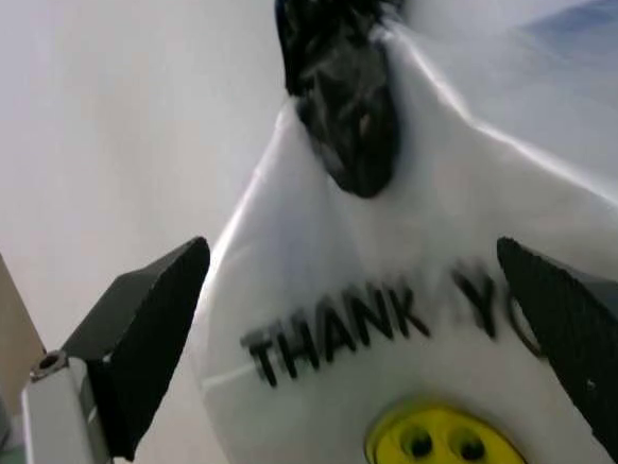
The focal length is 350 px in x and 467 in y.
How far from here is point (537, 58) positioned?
162 mm

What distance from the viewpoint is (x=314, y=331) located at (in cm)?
24.4

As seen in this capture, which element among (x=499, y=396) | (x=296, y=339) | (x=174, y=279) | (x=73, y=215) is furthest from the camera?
(x=73, y=215)

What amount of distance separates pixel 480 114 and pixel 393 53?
5.5 centimetres

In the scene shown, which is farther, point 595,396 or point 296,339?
point 296,339

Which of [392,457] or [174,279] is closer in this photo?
[174,279]

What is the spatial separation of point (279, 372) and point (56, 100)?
0.388 m

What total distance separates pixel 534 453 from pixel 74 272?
592mm

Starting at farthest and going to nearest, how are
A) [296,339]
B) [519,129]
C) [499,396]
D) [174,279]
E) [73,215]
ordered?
[73,215], [296,339], [499,396], [519,129], [174,279]

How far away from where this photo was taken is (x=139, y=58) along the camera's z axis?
33.0 centimetres

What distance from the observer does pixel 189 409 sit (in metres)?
0.451

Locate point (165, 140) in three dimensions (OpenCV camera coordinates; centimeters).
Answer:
(-14.1, -6.7, 34.0)

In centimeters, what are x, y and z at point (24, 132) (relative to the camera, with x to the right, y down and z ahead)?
(-39.8, -10.5, 48.8)

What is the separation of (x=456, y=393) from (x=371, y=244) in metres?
0.088

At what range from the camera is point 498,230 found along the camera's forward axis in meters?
0.154

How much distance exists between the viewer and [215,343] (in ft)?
0.826

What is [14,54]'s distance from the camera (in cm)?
44.4

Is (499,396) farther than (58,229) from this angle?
No

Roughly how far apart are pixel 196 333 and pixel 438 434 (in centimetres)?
17.8

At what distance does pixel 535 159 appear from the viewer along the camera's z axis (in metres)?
0.126

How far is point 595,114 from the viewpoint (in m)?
0.128

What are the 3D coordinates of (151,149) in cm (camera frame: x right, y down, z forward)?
(-16.1, -6.3, 35.5)

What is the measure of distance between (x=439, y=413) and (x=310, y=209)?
0.133 metres
